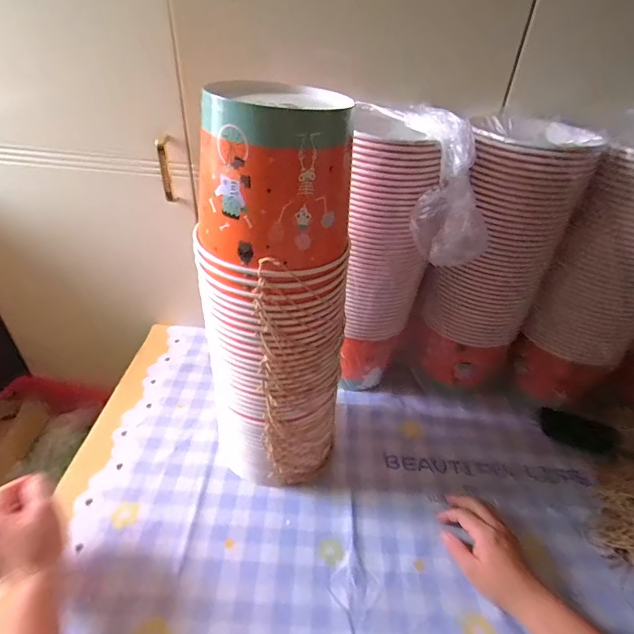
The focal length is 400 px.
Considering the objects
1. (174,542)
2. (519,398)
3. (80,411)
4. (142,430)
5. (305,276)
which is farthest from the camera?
(80,411)

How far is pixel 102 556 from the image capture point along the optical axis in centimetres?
48.4

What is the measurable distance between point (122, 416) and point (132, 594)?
27.7 cm

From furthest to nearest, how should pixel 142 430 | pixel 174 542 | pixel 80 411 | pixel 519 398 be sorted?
pixel 80 411 → pixel 519 398 → pixel 142 430 → pixel 174 542

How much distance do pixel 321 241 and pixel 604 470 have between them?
614mm

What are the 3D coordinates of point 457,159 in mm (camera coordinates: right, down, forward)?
(150, -168, 429)

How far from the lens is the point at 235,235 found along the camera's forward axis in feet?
1.161

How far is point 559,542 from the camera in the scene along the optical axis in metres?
0.550

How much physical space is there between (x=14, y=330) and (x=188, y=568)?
75.2cm

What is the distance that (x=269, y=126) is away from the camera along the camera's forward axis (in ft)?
1.004

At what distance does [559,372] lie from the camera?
2.365 feet

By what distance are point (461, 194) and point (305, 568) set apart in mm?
474

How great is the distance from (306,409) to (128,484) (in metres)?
0.285

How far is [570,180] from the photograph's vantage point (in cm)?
51.8

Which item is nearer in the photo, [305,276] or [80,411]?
[305,276]

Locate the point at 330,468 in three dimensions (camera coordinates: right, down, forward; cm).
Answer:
(1.9, 22.5, 59.7)

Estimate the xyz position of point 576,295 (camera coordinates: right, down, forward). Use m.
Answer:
(0.422, -0.035, 0.652)

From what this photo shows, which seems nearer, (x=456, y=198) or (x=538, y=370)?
(x=456, y=198)

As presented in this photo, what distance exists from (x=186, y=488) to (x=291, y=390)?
0.789ft

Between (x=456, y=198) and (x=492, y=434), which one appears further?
(x=492, y=434)

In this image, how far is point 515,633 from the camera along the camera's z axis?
445 mm

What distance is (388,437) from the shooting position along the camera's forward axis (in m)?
0.660

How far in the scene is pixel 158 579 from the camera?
464mm
